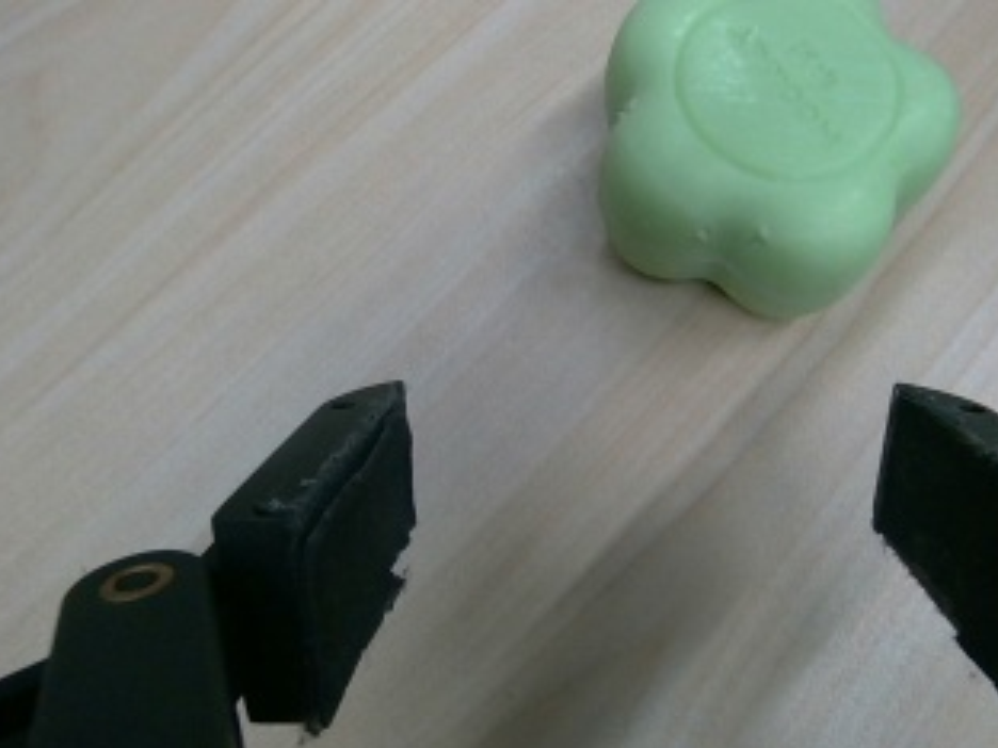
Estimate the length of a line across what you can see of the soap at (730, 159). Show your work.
True size ~ 6.1 cm
Edges: (602, 159), (945, 159)
Apparent size = 945 - 602 = 343 px
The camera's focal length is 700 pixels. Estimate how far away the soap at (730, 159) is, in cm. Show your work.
Depth = focal length * true size / apparent size = 700 * 6.1 / 343 = 12.4 cm
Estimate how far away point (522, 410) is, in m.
0.14
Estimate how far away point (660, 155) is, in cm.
11.5
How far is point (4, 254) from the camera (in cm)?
14.8
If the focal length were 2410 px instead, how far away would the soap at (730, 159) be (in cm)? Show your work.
Depth = focal length * true size / apparent size = 2410 * 6.1 / 343 = 42.9 cm
